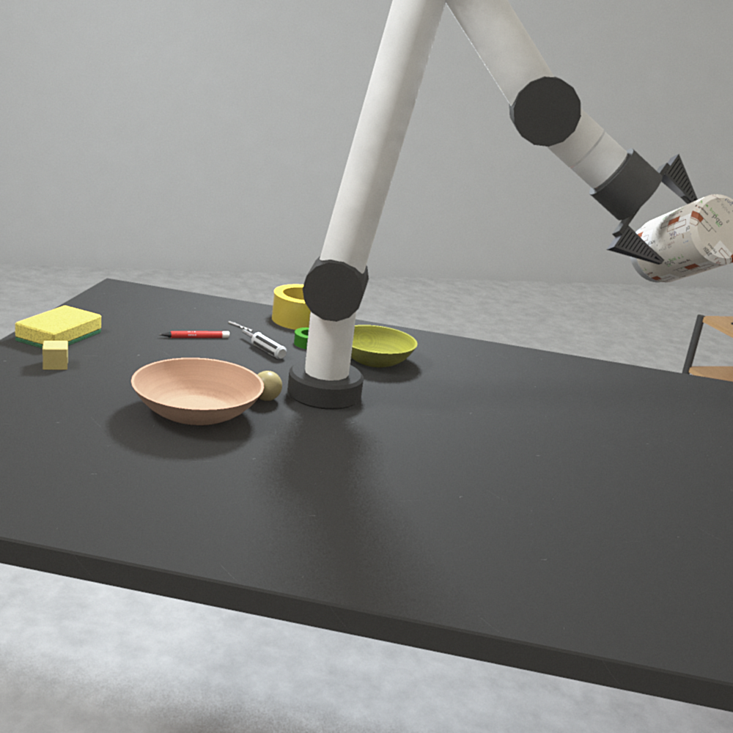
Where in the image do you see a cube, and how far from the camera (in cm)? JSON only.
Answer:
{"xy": [55, 355], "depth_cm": 117.9}

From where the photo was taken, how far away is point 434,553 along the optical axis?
34.71 inches

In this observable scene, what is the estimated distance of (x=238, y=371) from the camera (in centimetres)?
116.6

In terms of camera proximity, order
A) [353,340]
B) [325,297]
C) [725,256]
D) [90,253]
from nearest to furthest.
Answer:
[725,256] → [325,297] → [353,340] → [90,253]

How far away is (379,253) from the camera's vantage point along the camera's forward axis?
4.719 m

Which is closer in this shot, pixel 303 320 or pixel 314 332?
pixel 314 332

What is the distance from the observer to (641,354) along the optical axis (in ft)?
13.313

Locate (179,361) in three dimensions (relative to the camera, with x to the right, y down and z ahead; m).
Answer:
(-0.249, -0.006, 1.165)

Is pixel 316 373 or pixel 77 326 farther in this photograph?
pixel 77 326

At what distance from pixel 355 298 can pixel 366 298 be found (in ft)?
10.639

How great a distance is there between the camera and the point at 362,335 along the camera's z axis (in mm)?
1401

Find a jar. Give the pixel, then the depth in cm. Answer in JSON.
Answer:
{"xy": [689, 240], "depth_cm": 103.2}

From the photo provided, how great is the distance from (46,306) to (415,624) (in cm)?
327.2

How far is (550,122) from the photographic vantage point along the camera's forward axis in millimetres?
1026

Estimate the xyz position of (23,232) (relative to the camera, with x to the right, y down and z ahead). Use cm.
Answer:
(-161.7, -63.1, 414.0)

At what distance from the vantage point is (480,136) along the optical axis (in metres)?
4.636

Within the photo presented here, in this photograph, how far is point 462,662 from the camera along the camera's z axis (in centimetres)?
191.4

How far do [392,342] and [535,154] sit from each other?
3.657 m

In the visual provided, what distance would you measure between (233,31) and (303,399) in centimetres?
335.7
